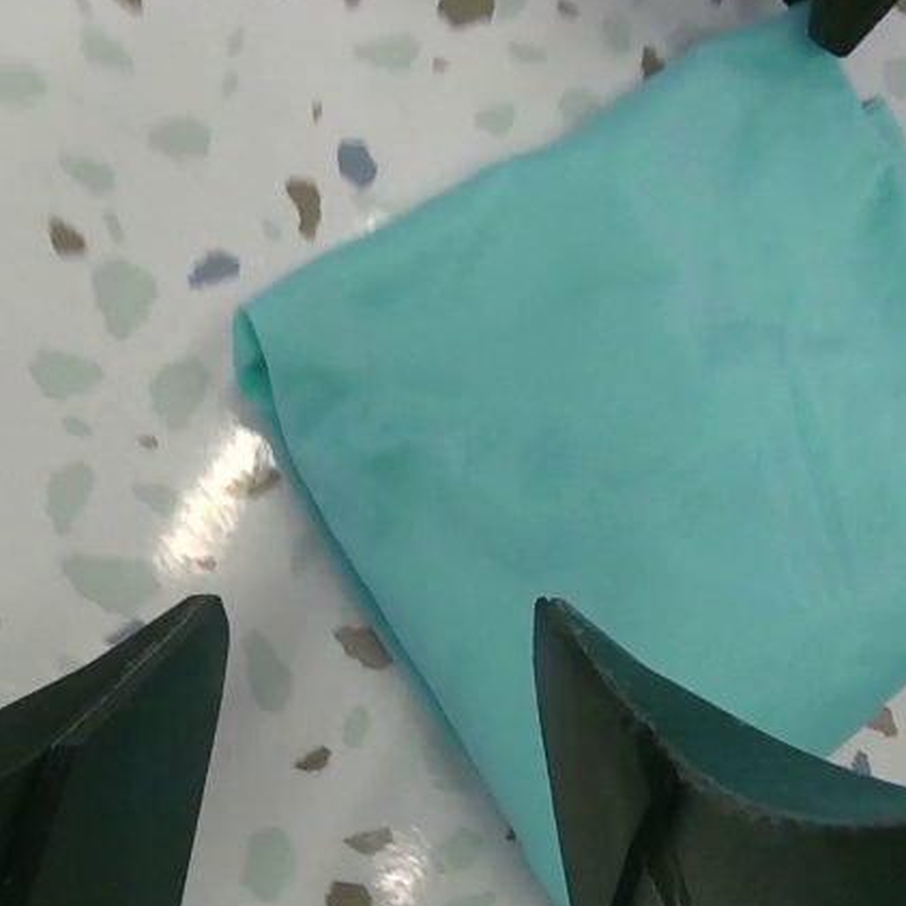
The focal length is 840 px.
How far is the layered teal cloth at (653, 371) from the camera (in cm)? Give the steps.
Physical size ≈ 19.8 cm
Edges: (524, 155), (864, 723)
Apparent size = √((864 - 524)² + (723 - 155)²) = 662 px
Distance from the camera = focal length · physical size / apparent size = 840 · 19.8 / 662 = 25.1 cm
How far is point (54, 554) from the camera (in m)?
0.230
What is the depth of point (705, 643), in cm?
23.9
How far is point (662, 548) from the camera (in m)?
0.242
